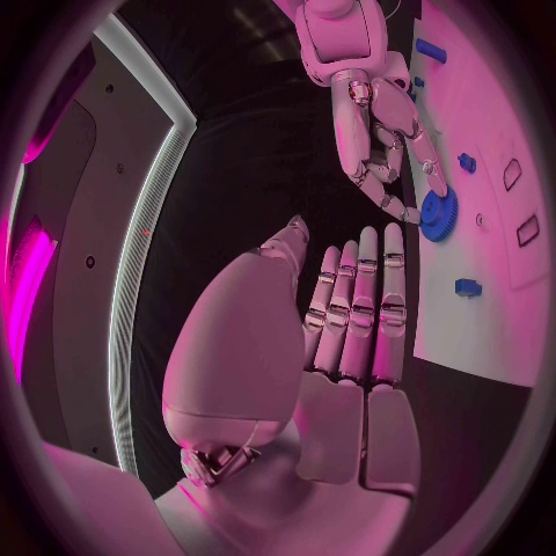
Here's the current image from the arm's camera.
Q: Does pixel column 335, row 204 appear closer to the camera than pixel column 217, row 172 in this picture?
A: Yes.
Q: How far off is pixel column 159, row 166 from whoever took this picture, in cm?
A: Around 103.2 cm.
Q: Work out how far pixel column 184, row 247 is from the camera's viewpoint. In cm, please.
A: Around 88.6 cm.
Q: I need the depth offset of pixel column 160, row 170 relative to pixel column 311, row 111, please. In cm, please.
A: Around 14.9 cm.
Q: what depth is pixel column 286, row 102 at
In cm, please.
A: Around 98.2 cm.
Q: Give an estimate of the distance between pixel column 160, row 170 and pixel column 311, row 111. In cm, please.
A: Around 130.9 cm.
